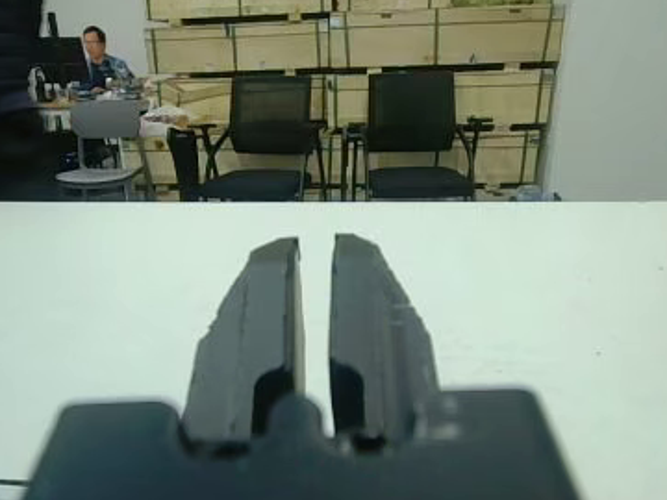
Question: Measure how far the point at [490, 99] and the point at [312, 102] are from each other. (in metres)
Answer: 0.92

Question: Measure how far the point at [519, 123] and the point at [603, 8] are from each other. (in metres)
Answer: 0.66

Question: Measure how far the point at [37, 306] and the point at [662, 26] are from each other. (in metres)
Answer: 2.68

Question: In this picture, how far from the camera is the point at [519, 123] in metres?
Answer: 2.92

